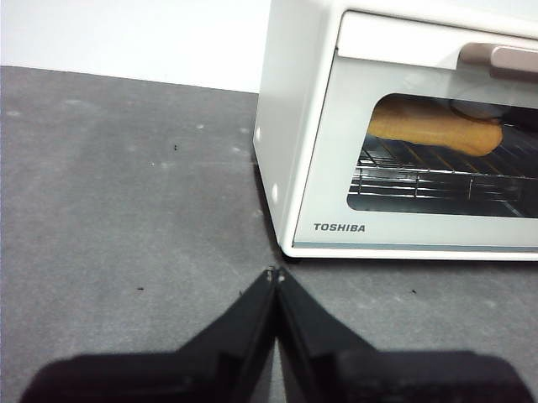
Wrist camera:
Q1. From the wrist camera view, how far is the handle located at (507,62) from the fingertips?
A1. Roughly 0.179 m.

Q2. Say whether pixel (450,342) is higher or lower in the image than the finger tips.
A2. Lower.

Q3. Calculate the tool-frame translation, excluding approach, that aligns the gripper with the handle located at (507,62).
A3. Right: 0.122 m, up: 0.069 m.

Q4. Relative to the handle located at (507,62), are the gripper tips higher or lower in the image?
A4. Lower.

